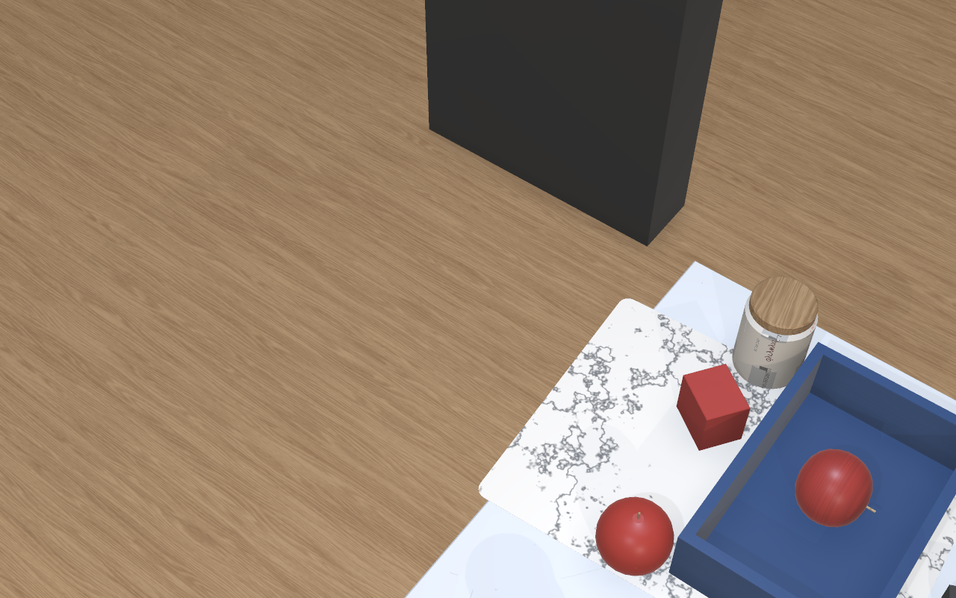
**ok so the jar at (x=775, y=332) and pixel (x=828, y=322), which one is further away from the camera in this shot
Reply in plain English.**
Of the two, the jar at (x=775, y=332) and pixel (x=828, y=322), the farther is pixel (x=828, y=322).

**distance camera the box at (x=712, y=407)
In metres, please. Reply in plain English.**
The distance from the camera to the box at (x=712, y=407) comes out to 1.38 m.

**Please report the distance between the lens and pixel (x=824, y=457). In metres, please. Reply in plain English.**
Looking through the camera, pixel (x=824, y=457) is about 1.32 m away.

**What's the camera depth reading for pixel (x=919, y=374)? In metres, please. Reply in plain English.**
The depth of pixel (x=919, y=374) is 2.54 m.

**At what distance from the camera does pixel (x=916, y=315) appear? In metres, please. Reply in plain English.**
The depth at pixel (x=916, y=315) is 2.64 m.

